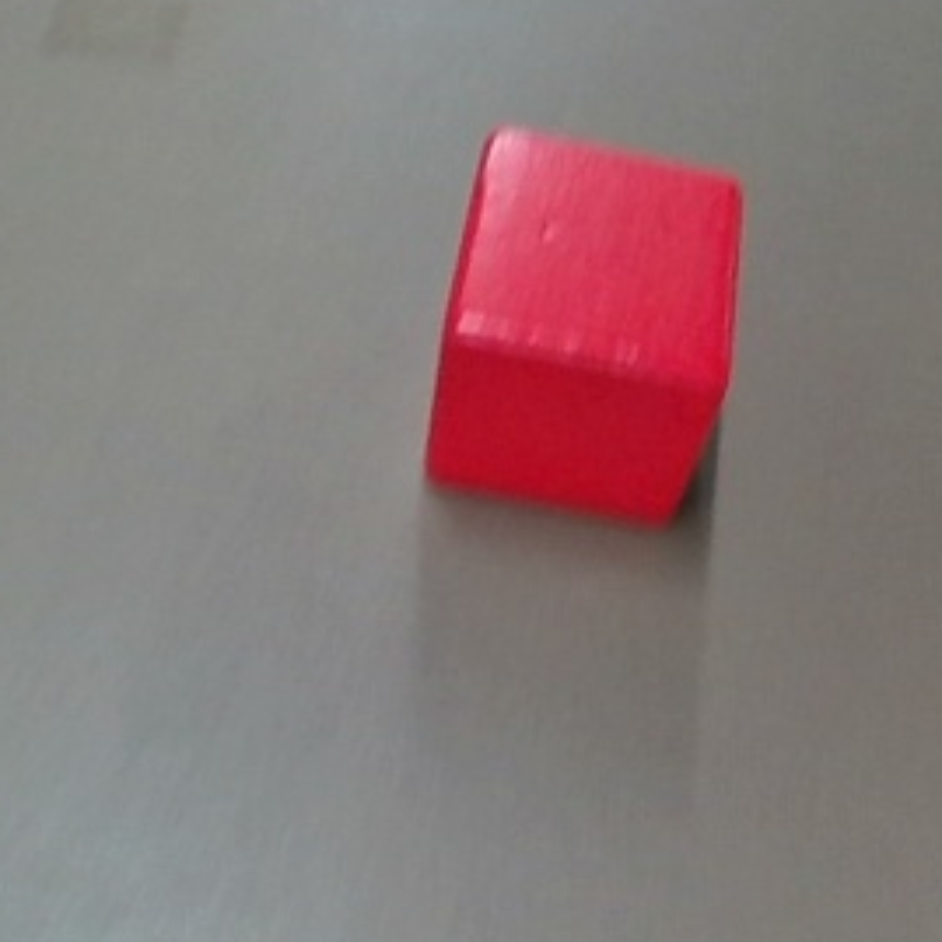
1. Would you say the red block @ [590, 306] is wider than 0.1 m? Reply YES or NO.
NO
